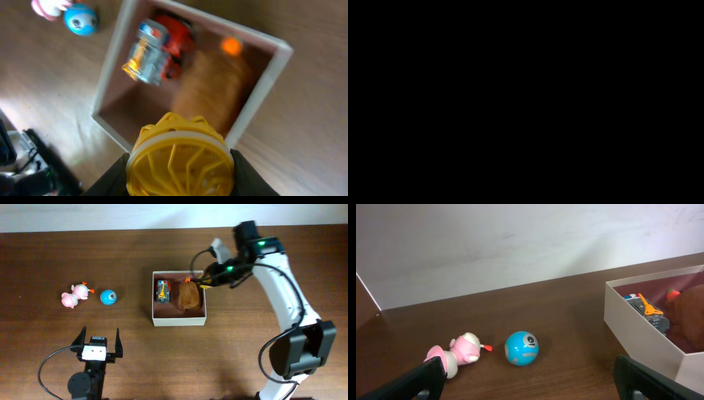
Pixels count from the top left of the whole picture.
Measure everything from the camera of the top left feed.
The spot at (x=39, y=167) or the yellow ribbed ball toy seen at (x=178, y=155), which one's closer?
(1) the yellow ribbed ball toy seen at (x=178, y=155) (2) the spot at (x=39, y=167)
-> 1
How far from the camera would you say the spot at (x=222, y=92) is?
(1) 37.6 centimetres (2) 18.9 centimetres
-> 2
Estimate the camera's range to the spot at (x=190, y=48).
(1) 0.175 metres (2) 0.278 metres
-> 2
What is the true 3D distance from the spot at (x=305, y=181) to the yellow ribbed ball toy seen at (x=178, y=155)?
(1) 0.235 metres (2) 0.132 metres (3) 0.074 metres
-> 1
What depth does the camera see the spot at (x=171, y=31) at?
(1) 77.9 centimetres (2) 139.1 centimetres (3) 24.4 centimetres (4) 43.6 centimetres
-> 3
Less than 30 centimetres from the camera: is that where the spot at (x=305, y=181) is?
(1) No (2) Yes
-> 2
